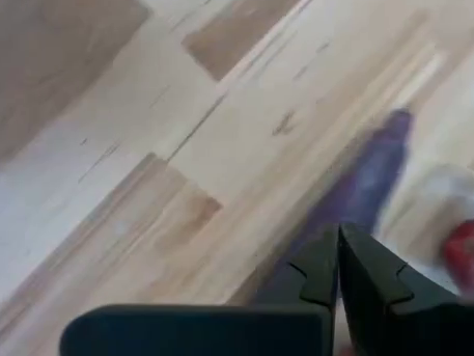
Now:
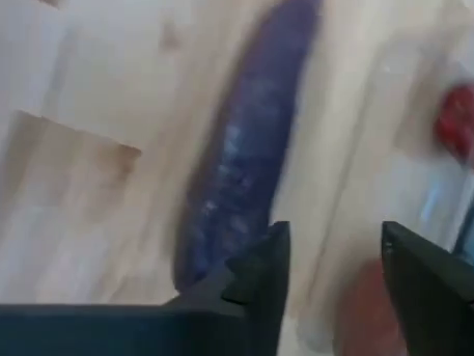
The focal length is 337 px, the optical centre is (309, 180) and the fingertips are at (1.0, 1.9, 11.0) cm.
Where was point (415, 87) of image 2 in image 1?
[438, 213]
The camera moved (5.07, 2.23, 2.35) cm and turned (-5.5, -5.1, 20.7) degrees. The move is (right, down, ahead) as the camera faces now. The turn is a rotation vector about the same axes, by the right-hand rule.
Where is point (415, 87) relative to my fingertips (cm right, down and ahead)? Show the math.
Same point in image 1: (438, 213)
Lens distortion: small
With the camera's turn undone = (438, 213) rotated by (5.5, 5.1, -20.7) degrees = (471, 127)
Parallax in x = 471 - 415 = 56 px
Pixels from centre = 471 - 309 = 162 px
Depth = (focal length · move right - pixels from centre · move ahead) / parallax = (337 · 5.07 - 162 · 2.35) / 56 = (1708.59 - 380.7) / 56 = 1327.89 / 56 = 23.7 cm
Right of the camera = (x - centre x) · depth / focal length = (415 - 309) · 23.7 / 337 = 7.5 cm
Down from the camera = (y - centre y) · depth / focal length = (87 - 180) · 23.7 / 337 = -6.5 cm
From the fingertips = (right, down, depth) - fingertips = (7.5, -6.5, 23.7) - (1.0, 1.9, 11.0) = (6.5, -8.4, 12.7) cm
Between the fingers? no
